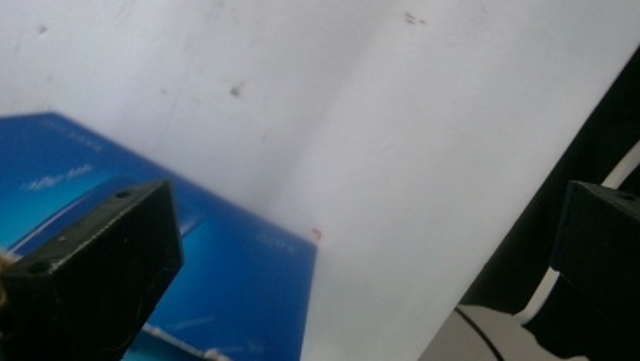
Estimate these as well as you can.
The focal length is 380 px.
Q: distance camera the surface at (549, 60)
A: That's 11 inches.
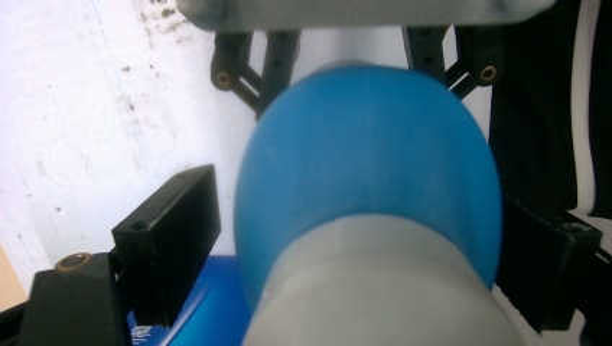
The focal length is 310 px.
Q: distance camera the surface at (176, 191)
A: That's 3 inches.
